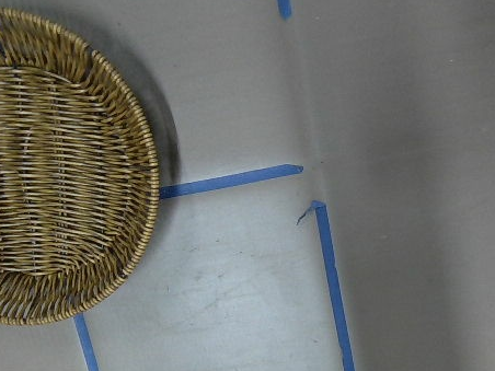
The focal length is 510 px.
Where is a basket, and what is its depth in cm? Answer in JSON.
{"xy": [53, 163], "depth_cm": 43.7}
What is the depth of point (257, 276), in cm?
46.1
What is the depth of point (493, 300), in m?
0.461
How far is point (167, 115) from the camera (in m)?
0.432
